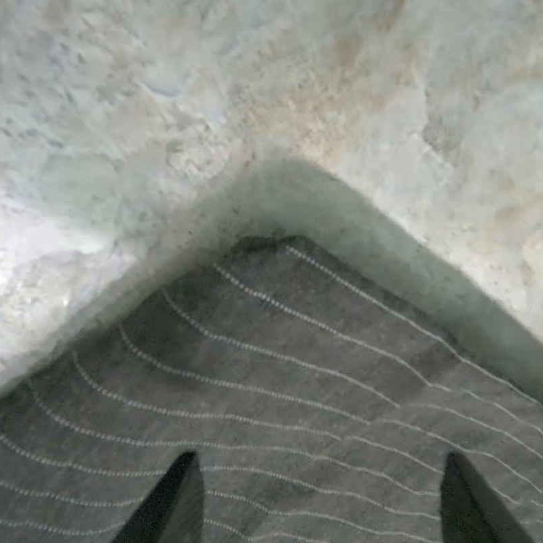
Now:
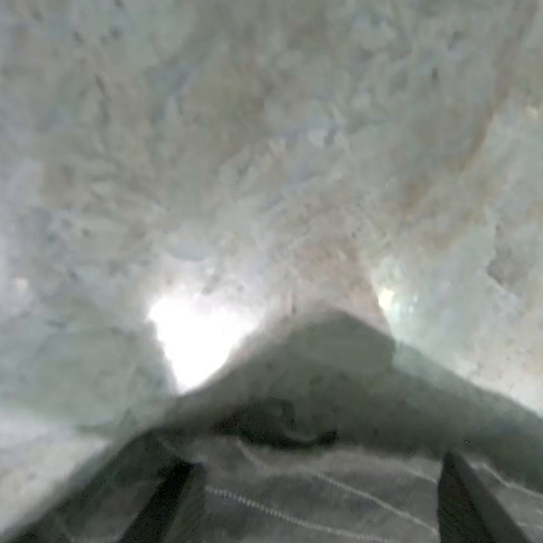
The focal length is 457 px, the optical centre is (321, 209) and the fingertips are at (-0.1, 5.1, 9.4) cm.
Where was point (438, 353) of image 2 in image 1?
[386, 219]
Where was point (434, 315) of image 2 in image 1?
[378, 176]
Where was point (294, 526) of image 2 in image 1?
[267, 395]
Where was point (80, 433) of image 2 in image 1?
[76, 259]
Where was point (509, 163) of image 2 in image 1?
[429, 29]
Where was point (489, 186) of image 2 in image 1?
[414, 50]
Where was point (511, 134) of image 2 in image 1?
[428, 0]
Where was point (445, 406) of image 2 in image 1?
[400, 279]
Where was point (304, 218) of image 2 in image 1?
[257, 65]
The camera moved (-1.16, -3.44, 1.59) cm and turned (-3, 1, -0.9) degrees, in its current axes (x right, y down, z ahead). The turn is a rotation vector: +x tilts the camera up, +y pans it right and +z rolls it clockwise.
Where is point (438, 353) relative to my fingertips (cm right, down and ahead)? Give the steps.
In image 1: (386, 219)
Lens distortion: small
With the camera's turn undone = (386, 219) rotated by (3, -1, 0.9) degrees = (378, 196)
Disparity in y = 196 − 353 = -157 px
Pixels from centre = 196 − 209 = -13 px
Depth = (focal length × move down − pixels from centre × move ahead) ÷ disparity = (457 × (-3.44) − (-13) × 1.59) ÷ (-157) = (-1572.08 − (-20.67)) ÷ (-157) = -1551.41 ÷ (-157) = 9.9 cm
Right of the camera ≈ 2.5 cm
Down from the camera ≈ 2.9 cm
From the fingertips = (right, down, depth) − fingertips = (2.5, 2.9, 9.9) − (-0.1, 5.1, 9.4) = (2.6, -2.2, 0.5) cm
If I closed now, would that point be between the fingertips? maybe
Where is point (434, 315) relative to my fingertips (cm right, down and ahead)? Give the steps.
In image 1: (378, 176)
Lens distortion: small
With the camera's turn undone = (378, 176) rotated by (3, -1, 0.9) degrees = (371, 153)
Disparity in y = 153 − 315 = -162 px
Pixels from centre = 153 − 209 = -56 px
Depth = (focal length × move down − pixels from centre × move ahead) ÷ disparity = (457 × (-3.44) − (-56) × 1.59) ÷ (-162) = (-1572.08 − (-89.04)) ÷ (-162) = -1483.04 ÷ (-162) = 9.2 cm
Right of the camera = (x − centre x) × depth ÷ focal length = (434 − 321) × 9.2 ÷ 457 = 2.3 cm
Down from the camera = (y − centre y) × depth ÷ focal length = (315 − 209) × 9.2 ÷ 457 = 2.1 cm
From the fingertips = (right, down, depth) − fingertips = (2.3, 2.1, 9.2) − (-0.1, 5.1, 9.4) = (2.4, -3.0, -0.2) cm
If I closed now, would that point be between the fingertips? no
